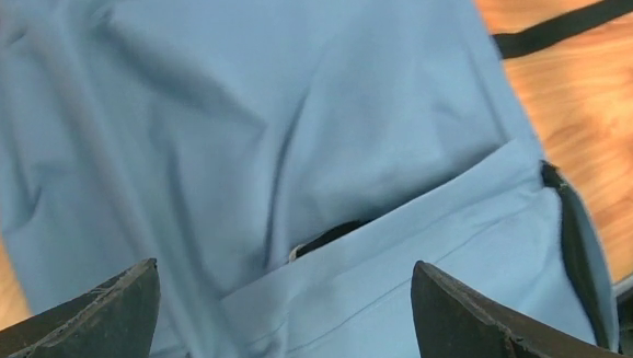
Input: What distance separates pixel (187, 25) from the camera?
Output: 201 millimetres
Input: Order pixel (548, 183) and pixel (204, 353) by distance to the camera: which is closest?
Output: pixel (204, 353)
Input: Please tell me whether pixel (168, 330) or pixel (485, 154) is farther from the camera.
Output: pixel (485, 154)
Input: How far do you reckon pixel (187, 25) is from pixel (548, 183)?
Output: 265 millimetres
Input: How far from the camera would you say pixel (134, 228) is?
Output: 202 millimetres
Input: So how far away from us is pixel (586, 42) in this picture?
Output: 531 millimetres
